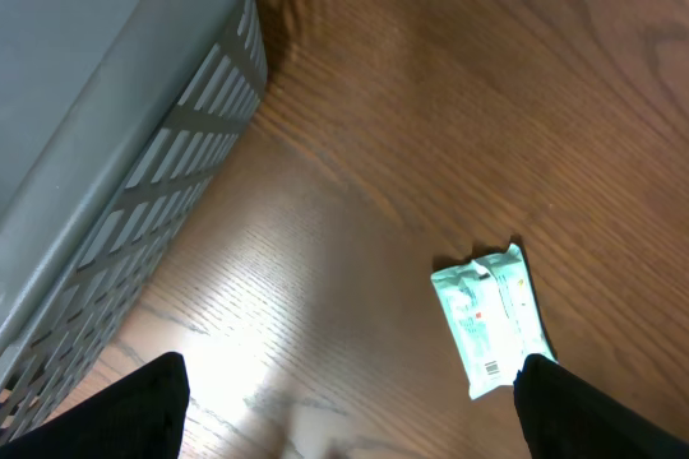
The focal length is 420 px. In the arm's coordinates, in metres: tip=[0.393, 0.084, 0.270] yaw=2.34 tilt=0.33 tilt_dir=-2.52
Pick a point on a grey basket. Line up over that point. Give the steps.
Grey basket: pixel (29, 262)
Going straight down, the gripper lands at: (332, 225)
Offset right in the image ~ -0.085 m
Offset up in the image ~ 0.023 m, after correcting for the viewing angle (in raw pixels, the point is below the landing spot)
Image right, in the arm's axes = (cos(yaw), sin(yaw)) = (cos(2.34), sin(2.34)) = (-0.696, 0.718)
Image up, in the arm's axes = (-sin(yaw), cos(yaw)) = (-0.718, -0.696)
Move = offset right * image right + offset up * image up = -0.085 * (-0.696, 0.718) + 0.023 * (-0.718, -0.696) = (0.043, -0.077) m
New position = tip + move = (0.393, 0.084) + (0.043, -0.077) = (0.436, 0.007) m
Length of the move = sqrt(0.043**2 + (-0.077)**2) = 0.088 m
Lined up to begin with (within 0.02 m)? 0.088 >= 0.02, so no
